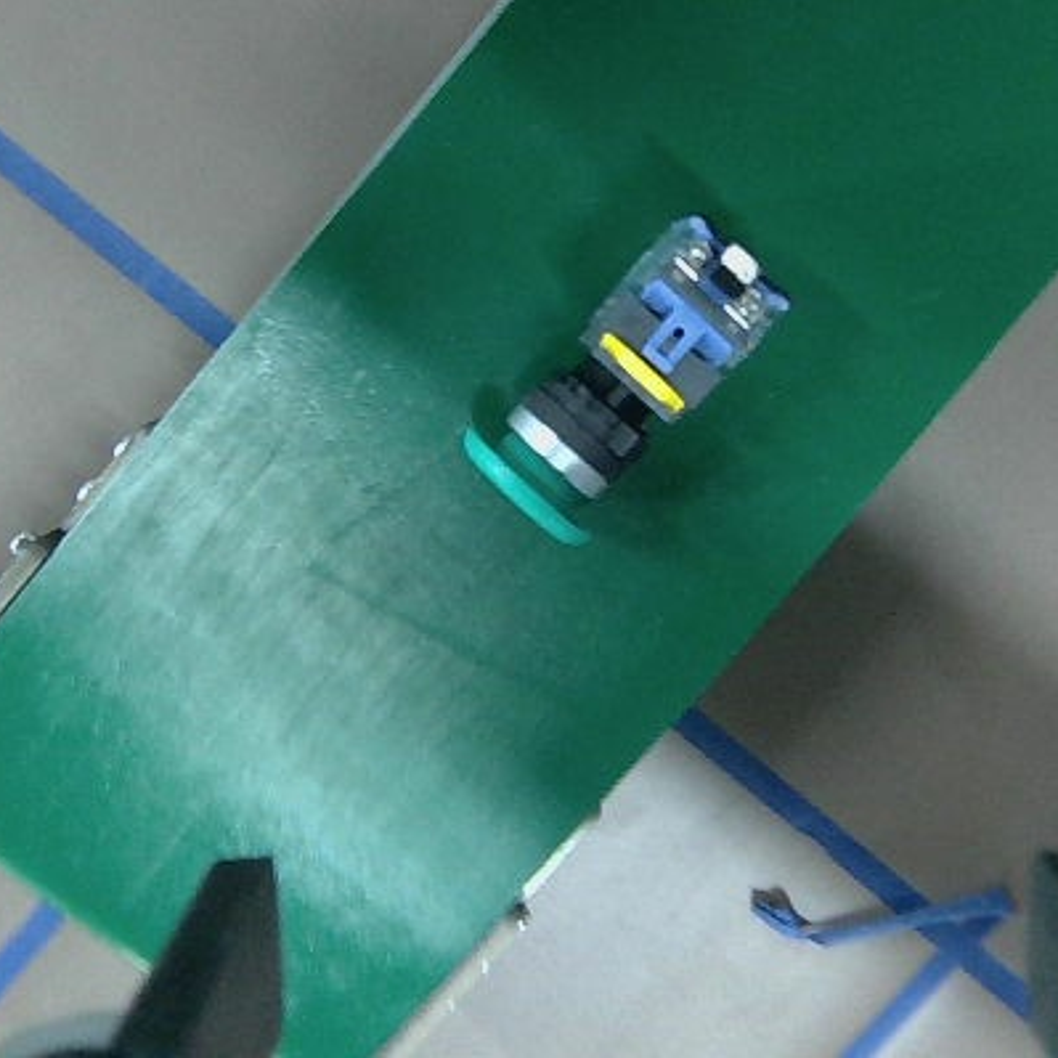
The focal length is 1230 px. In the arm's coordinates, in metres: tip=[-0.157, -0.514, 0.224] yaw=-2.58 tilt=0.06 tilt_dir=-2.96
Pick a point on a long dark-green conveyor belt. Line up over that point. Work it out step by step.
Long dark-green conveyor belt: pixel (884, 30)
Where the gripper would land: (581, 576)
Error right in the image ≈ 0.075 m
Error up in the image ≈ 0.136 m
Image right, in the arm's axes = (cos(yaw), sin(yaw)) = (cos(-2.58), sin(-2.58)) = (-0.846, -0.533)
Image up, in the arm's axes = (-sin(yaw), cos(yaw)) = (0.533, -0.846)
Move = error right · image right + error up · image up = 0.075 · (-0.846, -0.533) + 0.136 · (0.533, -0.846) = (0.009, -0.155) m
New position = tip + move = (-0.157, -0.514) + (0.009, -0.155) = (-0.148, -0.669) m
Length of the move = √(0.009² + (-0.155)²) = 0.155 m
Already lined up (within 0.02 m)? 0.155 ≥ 0.02, so no
